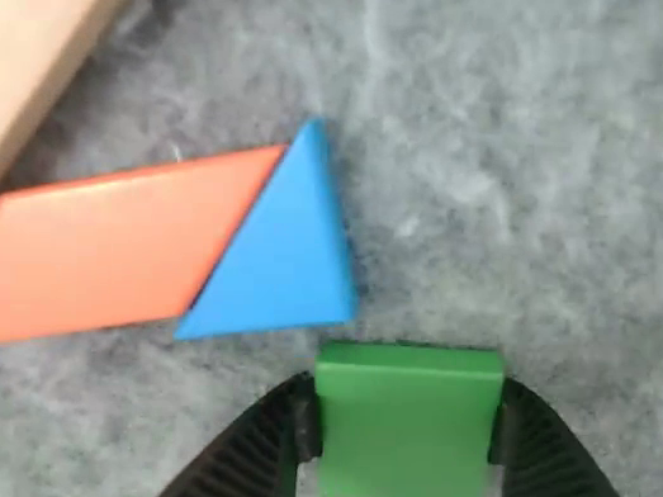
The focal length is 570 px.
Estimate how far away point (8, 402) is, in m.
0.119
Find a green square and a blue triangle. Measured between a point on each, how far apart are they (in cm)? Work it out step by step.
Green square: at (408, 425), depth ≈ 11.1 cm
Blue triangle: at (275, 254), depth ≈ 9.7 cm
Offset across the image ≈ 3.9 cm
Depth offset = 11.1 - 9.7 = 1.4 cm
Straight-line distance = √(offset across the image² + depth offset²) = √(3.9² + 1.4²) = 4.1 cm
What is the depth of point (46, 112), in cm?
9.3
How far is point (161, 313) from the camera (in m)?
0.102
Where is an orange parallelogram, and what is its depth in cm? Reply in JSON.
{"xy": [117, 247], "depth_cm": 9.6}
